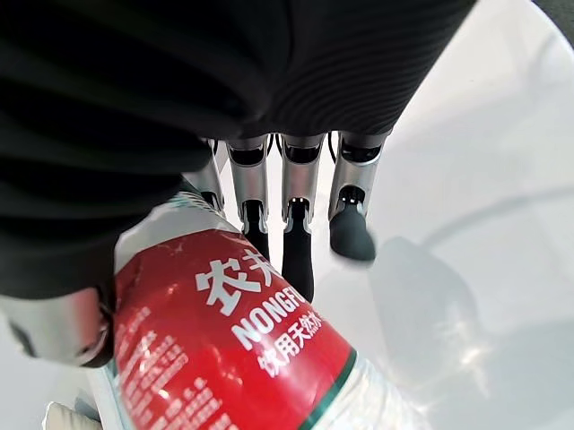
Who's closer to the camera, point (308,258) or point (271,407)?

Point (271,407)

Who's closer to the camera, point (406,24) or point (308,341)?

Point (406,24)

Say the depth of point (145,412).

6.9cm

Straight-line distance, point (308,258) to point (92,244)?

9.9cm

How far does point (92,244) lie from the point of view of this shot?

6.3cm

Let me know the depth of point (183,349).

6.8cm

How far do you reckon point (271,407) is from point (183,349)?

2.5cm

